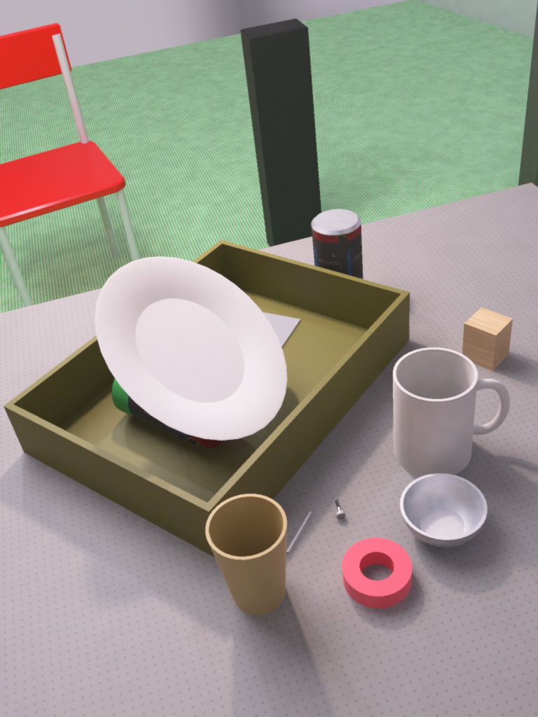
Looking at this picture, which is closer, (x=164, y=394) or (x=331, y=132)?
(x=164, y=394)

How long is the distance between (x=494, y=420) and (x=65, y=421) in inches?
19.90

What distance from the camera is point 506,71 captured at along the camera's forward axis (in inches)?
157.86

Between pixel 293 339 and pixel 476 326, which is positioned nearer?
pixel 476 326

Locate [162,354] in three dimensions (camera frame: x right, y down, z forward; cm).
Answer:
(-11.5, -0.4, 82.7)

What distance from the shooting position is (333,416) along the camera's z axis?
2.859 feet

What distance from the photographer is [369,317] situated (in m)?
1.00

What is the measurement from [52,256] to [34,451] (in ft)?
7.37

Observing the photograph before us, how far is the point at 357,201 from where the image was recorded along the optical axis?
3.08 m

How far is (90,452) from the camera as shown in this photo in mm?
793

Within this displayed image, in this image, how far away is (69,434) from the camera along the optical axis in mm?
812

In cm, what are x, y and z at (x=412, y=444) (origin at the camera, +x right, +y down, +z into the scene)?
(14.8, 8.9, 78.9)

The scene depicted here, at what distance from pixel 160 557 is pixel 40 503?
166mm

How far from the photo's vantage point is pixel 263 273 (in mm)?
1075

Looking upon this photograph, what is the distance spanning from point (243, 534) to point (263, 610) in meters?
0.07

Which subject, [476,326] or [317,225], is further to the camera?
[317,225]

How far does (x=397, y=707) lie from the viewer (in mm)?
625
